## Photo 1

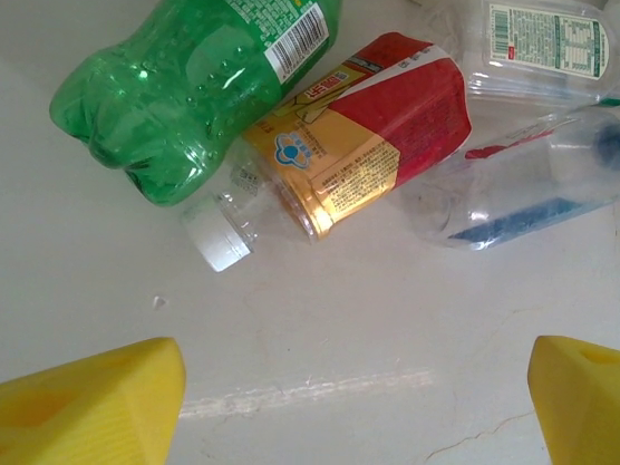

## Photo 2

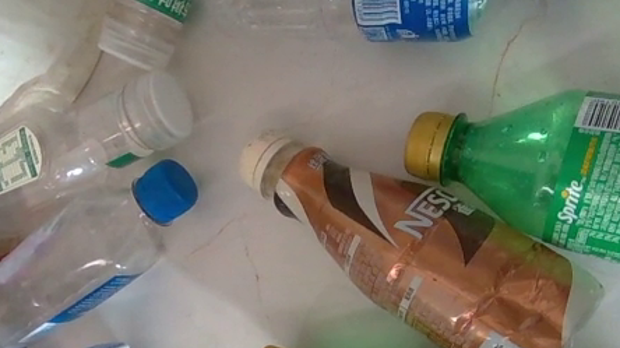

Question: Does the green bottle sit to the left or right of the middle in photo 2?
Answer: right

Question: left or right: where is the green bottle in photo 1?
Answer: left

